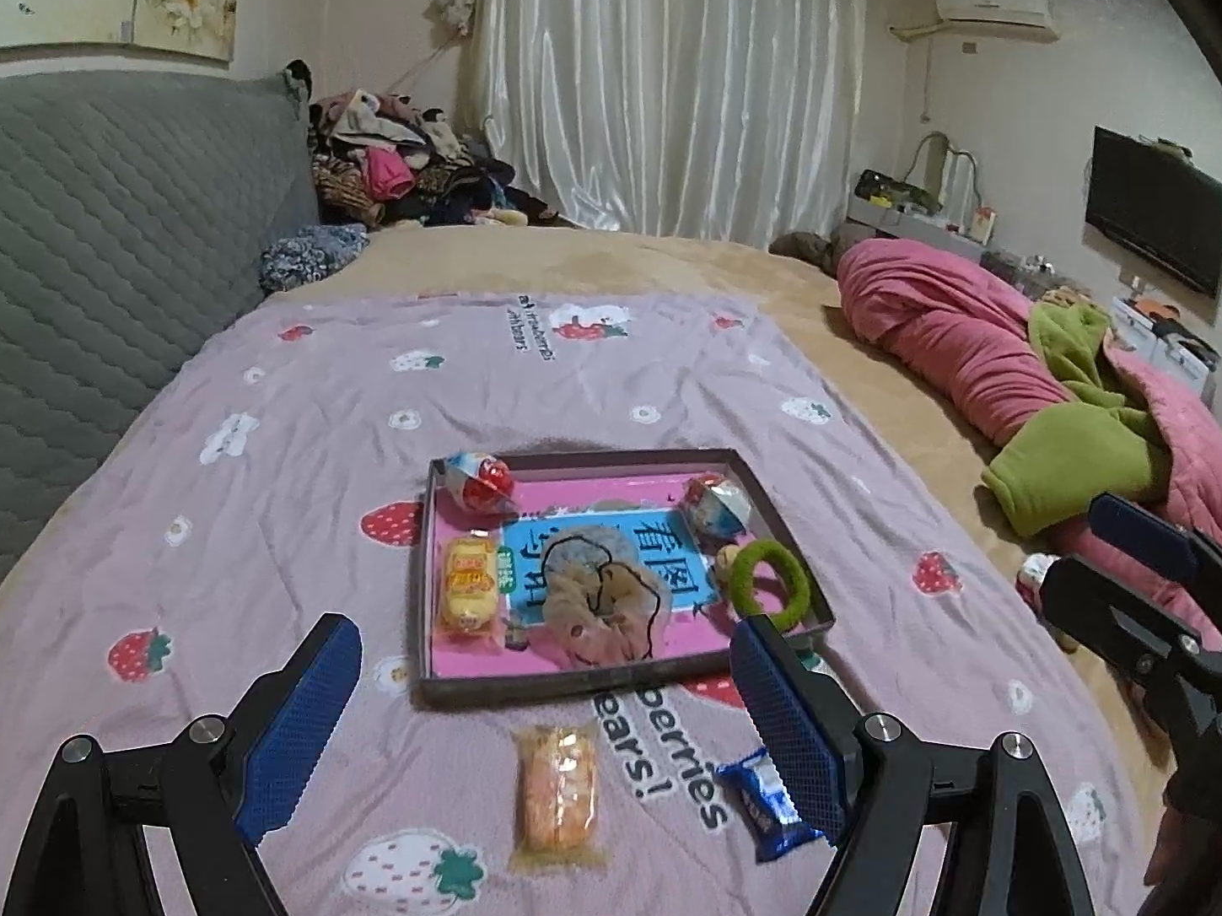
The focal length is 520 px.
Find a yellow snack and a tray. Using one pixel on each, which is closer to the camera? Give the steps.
Yellow snack: pixel (466, 609), depth ≈ 34.9 cm
Tray: pixel (532, 681), depth ≈ 31.5 cm
Depths: 31.5 < 34.9
Closer to the camera: tray
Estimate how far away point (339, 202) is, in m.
1.421
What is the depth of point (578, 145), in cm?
211.5
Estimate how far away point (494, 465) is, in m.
0.441
